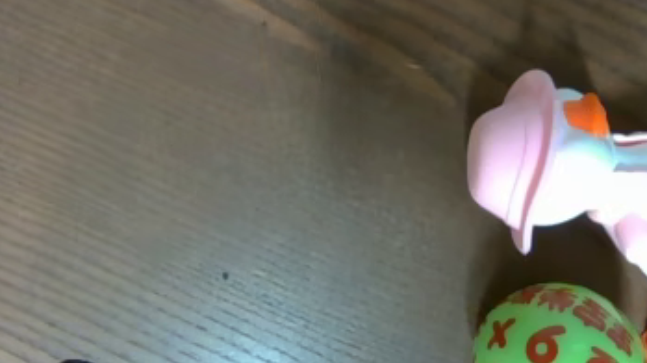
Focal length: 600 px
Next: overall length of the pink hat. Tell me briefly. Approximately 5.5 centimetres.
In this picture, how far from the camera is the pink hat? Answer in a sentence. That's 21.7 centimetres.
